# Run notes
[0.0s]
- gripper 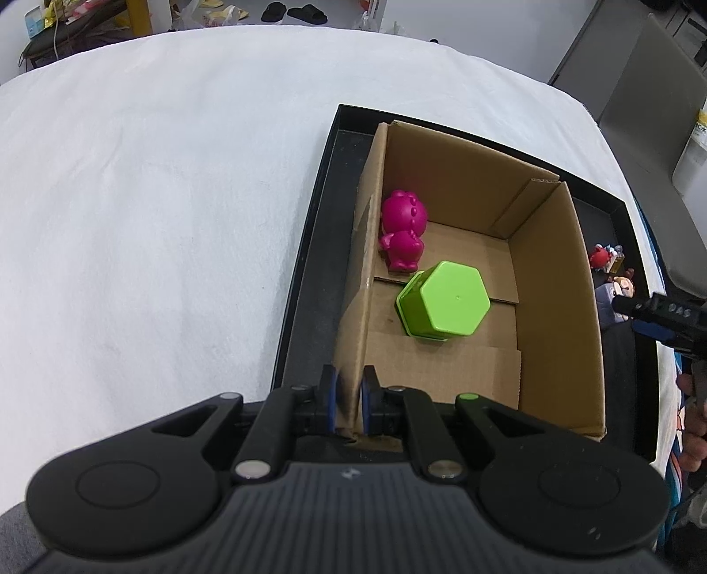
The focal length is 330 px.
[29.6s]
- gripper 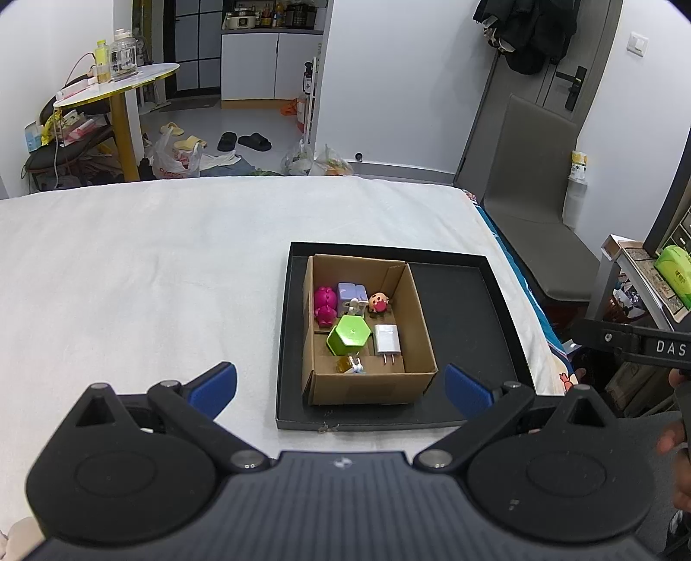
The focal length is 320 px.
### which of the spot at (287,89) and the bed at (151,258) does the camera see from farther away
The spot at (287,89).

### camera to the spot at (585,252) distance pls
Around 86.9 cm.

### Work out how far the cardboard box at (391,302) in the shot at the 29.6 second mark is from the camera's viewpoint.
Around 53.4 cm.

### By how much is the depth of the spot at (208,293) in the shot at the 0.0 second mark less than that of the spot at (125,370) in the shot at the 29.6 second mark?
15.9 cm.

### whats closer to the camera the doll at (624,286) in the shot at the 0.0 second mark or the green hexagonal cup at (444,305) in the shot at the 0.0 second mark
The green hexagonal cup.

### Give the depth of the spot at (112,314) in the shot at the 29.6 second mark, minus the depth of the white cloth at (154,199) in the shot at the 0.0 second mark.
19.1 cm.

